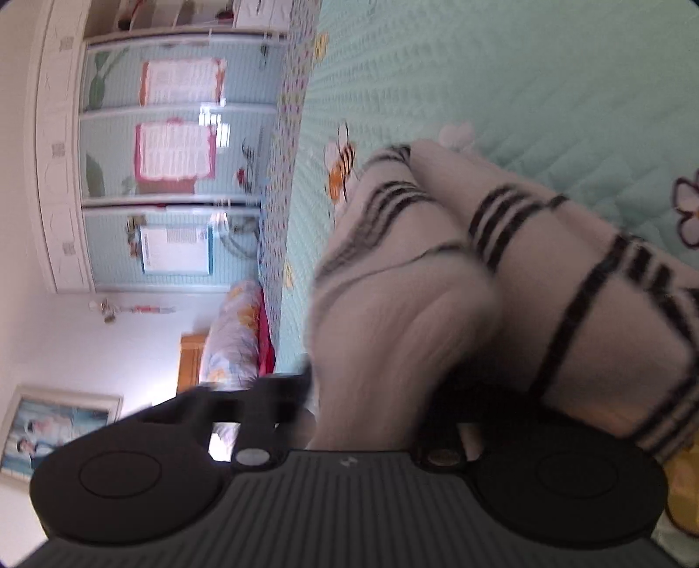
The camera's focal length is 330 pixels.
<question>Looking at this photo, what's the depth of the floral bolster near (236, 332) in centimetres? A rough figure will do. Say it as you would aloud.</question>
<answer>One hundred thirty-four centimetres</answer>
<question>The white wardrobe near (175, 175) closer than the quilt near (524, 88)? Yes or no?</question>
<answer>No</answer>
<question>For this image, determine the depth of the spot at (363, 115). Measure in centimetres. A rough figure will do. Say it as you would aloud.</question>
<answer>Thirty-four centimetres</answer>
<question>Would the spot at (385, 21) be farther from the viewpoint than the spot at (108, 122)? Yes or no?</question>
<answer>No</answer>
